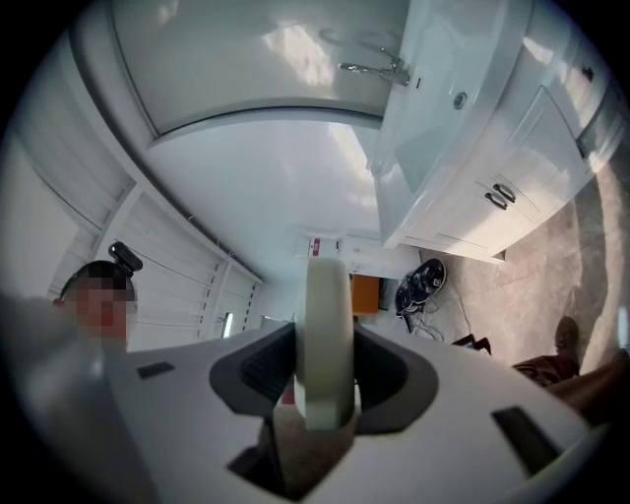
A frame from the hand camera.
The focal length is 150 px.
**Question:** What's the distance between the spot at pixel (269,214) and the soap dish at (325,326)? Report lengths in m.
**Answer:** 1.42

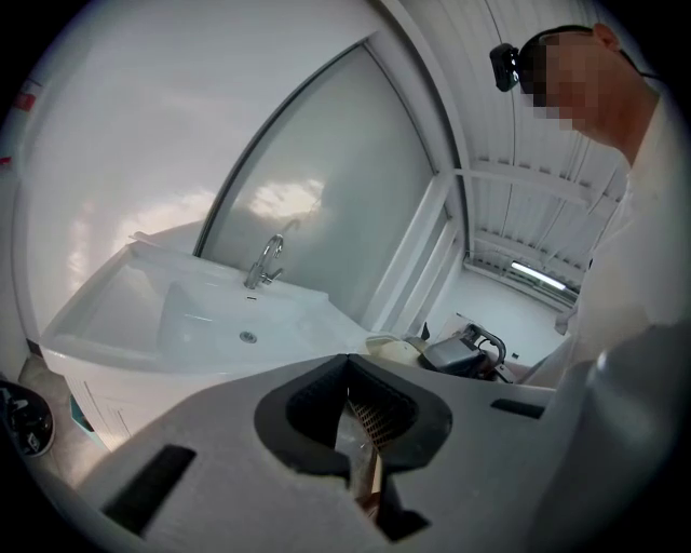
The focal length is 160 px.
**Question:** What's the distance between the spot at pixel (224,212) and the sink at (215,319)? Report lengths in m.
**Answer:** 0.47

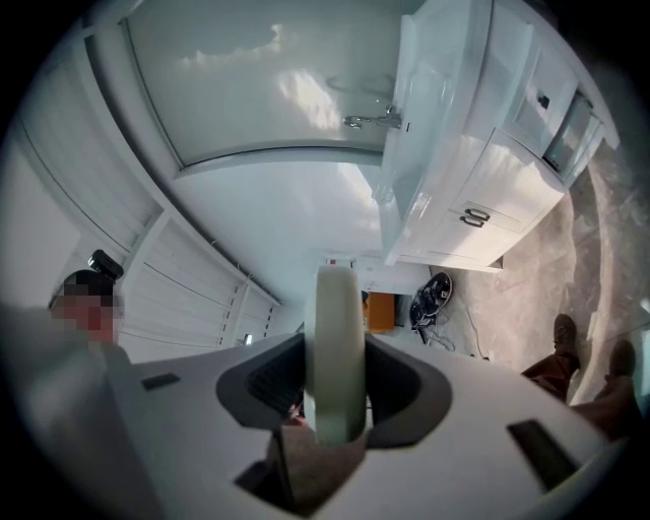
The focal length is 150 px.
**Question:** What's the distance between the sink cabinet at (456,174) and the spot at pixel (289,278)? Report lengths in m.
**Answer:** 2.62

